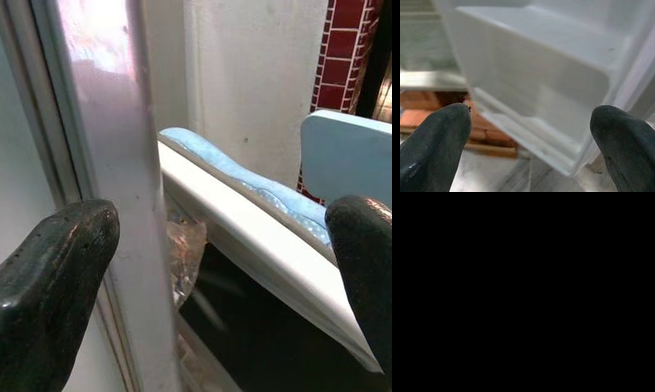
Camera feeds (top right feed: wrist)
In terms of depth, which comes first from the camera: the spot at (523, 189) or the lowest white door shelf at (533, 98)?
the lowest white door shelf at (533, 98)

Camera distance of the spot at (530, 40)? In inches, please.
11 in

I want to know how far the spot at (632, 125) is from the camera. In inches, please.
3 in

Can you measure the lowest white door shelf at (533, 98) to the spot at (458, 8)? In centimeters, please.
25 cm

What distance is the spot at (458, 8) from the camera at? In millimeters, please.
343 mm

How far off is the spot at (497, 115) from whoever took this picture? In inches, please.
21 in

